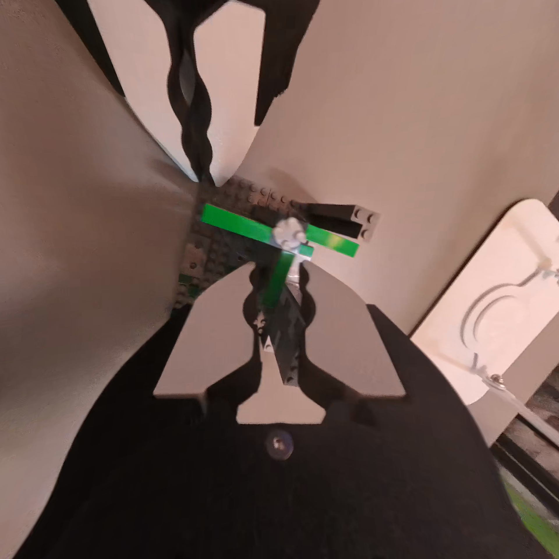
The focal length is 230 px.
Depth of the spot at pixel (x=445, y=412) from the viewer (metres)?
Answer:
0.059 metres.
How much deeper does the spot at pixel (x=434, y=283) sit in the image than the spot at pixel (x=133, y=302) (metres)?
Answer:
0.055 metres.
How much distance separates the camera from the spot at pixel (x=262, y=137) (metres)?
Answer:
0.167 metres.
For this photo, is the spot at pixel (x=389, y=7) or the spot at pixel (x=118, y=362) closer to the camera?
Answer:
The spot at pixel (x=389, y=7).
